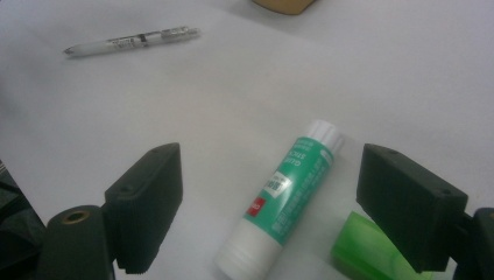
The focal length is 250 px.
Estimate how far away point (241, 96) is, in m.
0.200
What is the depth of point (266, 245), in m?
0.118
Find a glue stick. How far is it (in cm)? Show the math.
Location: (253, 247)
Opposite edges: (262, 188), (299, 213)
Size in the image = sqrt((299 - 262)^2 + (213 - 188)^2) = 45 px
Physical size ≈ 2.3 cm
Distance = focal length * physical size / size in the image = 250 * 2.3 / 45 = 12.8 cm
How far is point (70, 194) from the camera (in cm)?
17.9
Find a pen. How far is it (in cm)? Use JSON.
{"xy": [177, 34], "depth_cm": 24.7}
